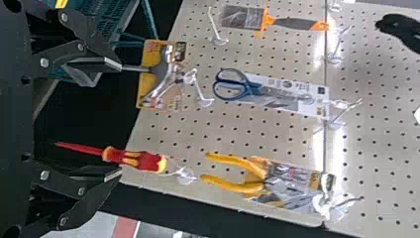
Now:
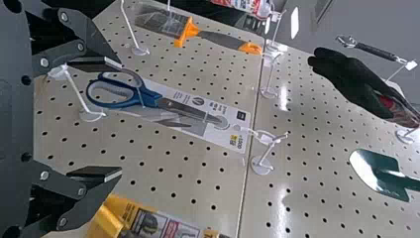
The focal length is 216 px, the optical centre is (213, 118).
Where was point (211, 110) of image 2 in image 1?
[298, 90]
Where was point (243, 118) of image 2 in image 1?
[322, 92]
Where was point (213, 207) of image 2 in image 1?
[303, 156]
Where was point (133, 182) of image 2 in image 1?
[246, 144]
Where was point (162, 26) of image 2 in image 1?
[244, 22]
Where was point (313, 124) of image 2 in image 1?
[379, 81]
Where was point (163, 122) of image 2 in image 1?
[269, 105]
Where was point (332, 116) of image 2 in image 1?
[398, 70]
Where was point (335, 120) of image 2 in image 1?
[401, 73]
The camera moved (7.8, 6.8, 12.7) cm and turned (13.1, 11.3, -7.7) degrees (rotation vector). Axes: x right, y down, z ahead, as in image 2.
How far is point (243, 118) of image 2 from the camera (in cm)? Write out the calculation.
In image 1: (322, 92)
Lens distortion: small
Corrected for the turn = (322, 92) rotated by (-13.1, -11.3, 7.7) degrees = (272, 153)
Disparity in y = 153 − 118 = 35 px
Pixels from centre = 153 − 118 = 35 px
Depth = (focal length × move down − pixels from centre × move ahead) / disparity = (216 × 6.8 − 35 × 12.7) / 35 = (1468.8 − 444.5) / 35 = 1024.3 / 35 = 29.3 cm
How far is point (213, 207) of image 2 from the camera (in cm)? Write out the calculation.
In image 1: (303, 156)
Lens distortion: small
Corrected for the turn = (303, 156) rotated by (-13.1, -11.3, 7.7) degrees = (252, 215)
Disparity in x = 252 − 213 = 39 px
Pixels from centre = 252 − 213 = 39 px
Depth = (focal length × move right − pixels from centre × move ahead) / disparity = (216 × 7.8 − 39 × 12.7) / 39 = (1684.8 − 495.3) / 39 = 1189.5 / 39 = 30.5 cm
